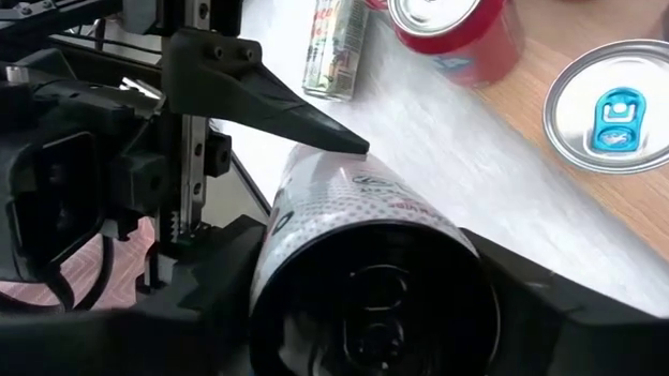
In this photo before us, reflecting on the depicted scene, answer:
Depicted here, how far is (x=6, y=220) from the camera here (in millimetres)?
103

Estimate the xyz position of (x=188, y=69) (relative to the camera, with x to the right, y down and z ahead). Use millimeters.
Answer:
(-52, -42, 122)

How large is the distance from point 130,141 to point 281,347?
0.349 ft

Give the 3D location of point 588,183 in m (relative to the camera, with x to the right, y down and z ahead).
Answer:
(0.180, -0.003, 0.246)

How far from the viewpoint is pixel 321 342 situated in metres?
0.082

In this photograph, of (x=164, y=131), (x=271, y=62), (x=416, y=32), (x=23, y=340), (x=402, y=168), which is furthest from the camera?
(x=271, y=62)

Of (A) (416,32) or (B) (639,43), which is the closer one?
(B) (639,43)

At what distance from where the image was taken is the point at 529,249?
1.005ft

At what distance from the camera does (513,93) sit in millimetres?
267

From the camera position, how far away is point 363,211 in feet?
0.250

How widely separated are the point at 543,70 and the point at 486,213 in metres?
0.131

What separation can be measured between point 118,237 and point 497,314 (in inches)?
5.63

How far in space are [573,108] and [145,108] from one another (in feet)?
0.574

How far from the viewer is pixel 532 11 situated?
257mm

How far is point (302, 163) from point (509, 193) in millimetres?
246

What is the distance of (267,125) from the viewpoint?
127mm

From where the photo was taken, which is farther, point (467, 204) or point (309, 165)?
point (467, 204)

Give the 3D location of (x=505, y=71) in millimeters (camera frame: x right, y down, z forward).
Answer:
(127, -87, 258)

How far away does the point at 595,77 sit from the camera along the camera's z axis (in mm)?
138

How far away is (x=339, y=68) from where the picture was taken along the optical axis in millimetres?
349

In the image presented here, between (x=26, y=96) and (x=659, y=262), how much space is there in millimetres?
384

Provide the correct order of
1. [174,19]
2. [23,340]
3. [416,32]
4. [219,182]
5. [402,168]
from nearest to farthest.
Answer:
1. [23,340]
2. [174,19]
3. [416,32]
4. [402,168]
5. [219,182]

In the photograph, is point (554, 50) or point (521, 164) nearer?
point (554, 50)
